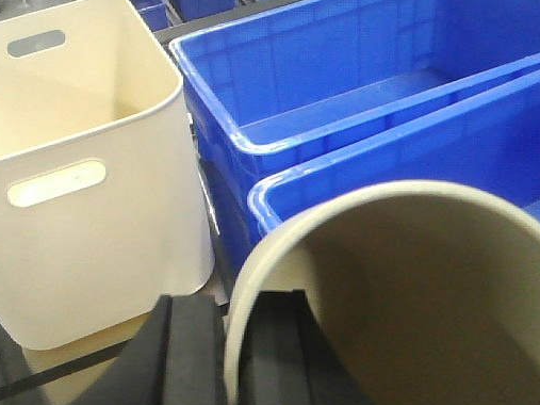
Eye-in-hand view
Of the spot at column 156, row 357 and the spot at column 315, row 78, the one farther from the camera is the spot at column 315, row 78.
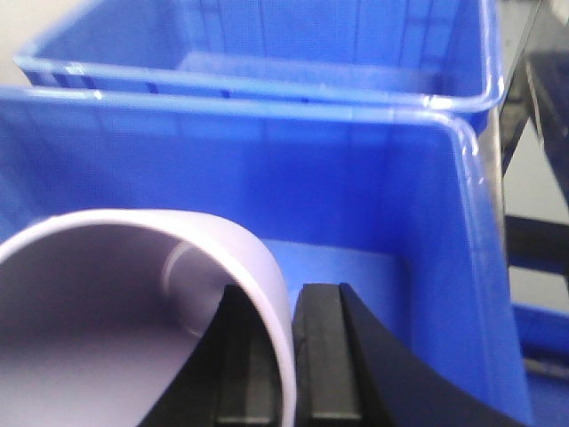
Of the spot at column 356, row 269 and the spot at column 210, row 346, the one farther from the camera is the spot at column 356, row 269.
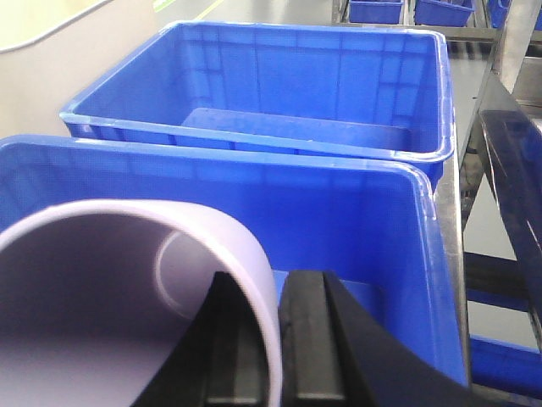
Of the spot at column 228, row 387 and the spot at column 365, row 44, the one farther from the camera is the spot at column 365, row 44.
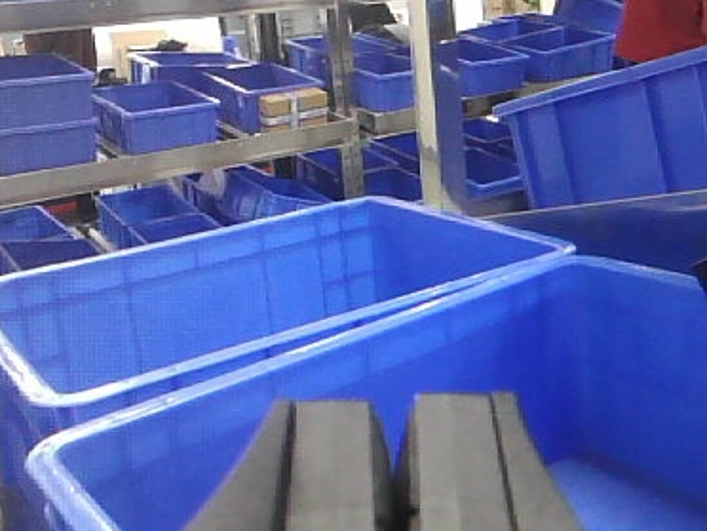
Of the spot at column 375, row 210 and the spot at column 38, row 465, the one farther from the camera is the spot at column 375, row 210.
